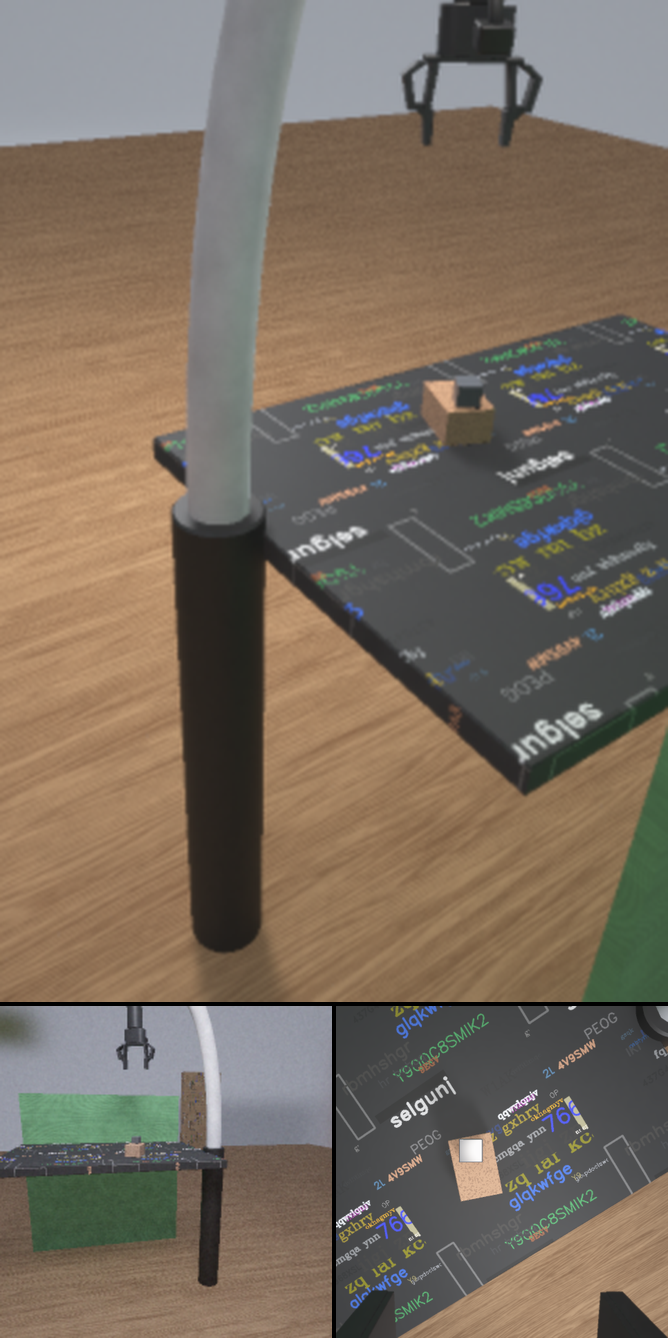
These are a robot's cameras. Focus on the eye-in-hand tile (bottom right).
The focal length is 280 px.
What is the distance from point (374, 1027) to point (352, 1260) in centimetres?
33.8

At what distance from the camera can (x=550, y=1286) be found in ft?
3.508

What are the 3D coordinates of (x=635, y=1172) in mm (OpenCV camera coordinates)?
(193, 1, 413)

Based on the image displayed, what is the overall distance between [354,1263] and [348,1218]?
7.0 cm

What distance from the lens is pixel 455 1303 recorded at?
3.475 ft

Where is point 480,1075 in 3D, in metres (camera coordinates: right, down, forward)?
(-0.030, -0.135, 0.387)

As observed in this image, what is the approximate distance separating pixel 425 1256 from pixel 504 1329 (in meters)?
0.835

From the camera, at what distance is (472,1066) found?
0.385 m

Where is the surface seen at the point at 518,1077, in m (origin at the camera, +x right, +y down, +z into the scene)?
(0.022, -0.133, 0.390)

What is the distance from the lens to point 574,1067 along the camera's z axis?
39.3 centimetres

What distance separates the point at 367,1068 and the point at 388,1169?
143mm

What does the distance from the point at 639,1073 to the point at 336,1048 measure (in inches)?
16.60

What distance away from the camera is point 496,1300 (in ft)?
3.495

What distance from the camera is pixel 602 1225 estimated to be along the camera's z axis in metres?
1.053

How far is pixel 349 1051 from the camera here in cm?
37.4

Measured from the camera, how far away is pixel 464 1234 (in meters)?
0.411

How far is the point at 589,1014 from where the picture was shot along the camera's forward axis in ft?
1.266
